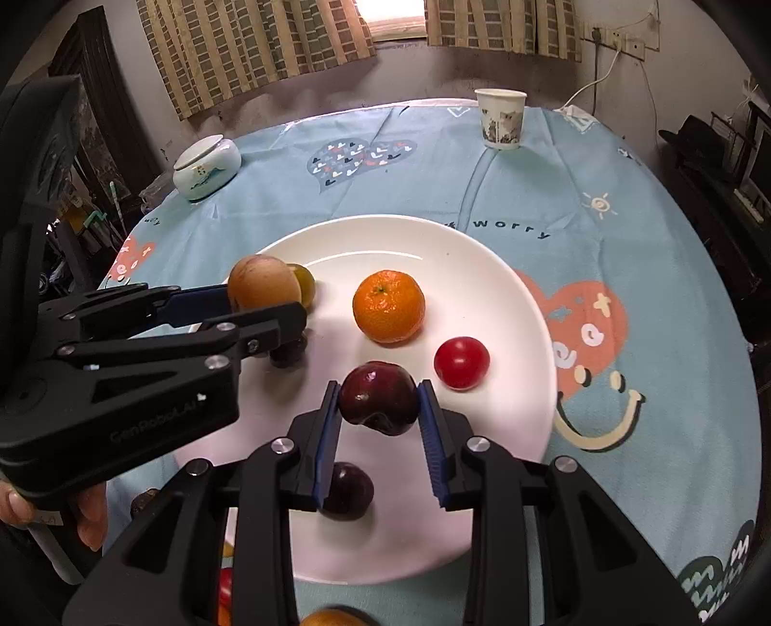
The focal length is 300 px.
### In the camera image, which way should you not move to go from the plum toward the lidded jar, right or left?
right

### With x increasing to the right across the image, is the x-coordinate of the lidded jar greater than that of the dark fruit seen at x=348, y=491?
no

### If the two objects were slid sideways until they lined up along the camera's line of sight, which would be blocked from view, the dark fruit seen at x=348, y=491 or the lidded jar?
the lidded jar

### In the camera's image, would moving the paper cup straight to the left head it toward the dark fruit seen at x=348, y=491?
yes

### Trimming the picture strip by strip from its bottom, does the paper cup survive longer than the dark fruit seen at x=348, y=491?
yes

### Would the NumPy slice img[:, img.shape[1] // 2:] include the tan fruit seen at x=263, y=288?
no

